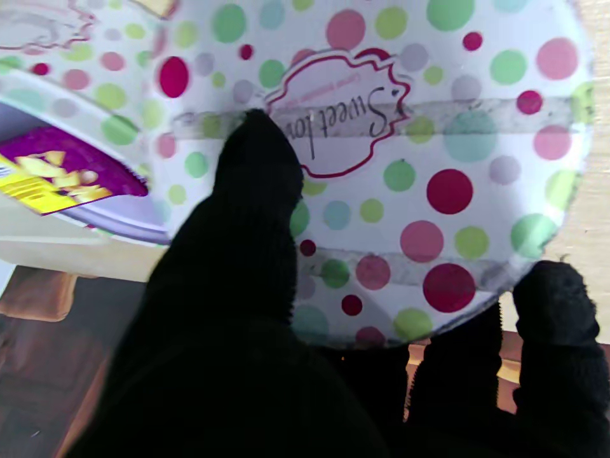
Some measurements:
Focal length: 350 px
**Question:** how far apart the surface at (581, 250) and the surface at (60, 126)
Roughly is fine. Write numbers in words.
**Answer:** three hundred seven millimetres

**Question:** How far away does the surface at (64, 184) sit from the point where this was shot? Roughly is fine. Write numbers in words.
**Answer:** one hundred eighty-five millimetres

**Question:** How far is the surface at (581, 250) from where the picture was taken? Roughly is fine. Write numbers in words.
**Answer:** two hundred thirty-one millimetres

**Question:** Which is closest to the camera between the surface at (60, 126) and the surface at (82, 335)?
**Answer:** the surface at (60, 126)

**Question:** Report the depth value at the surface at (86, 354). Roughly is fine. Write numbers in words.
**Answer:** eight hundred thirty-five millimetres

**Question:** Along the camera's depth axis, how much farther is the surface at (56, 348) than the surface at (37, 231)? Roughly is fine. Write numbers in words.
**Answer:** three hundred ninety-one millimetres

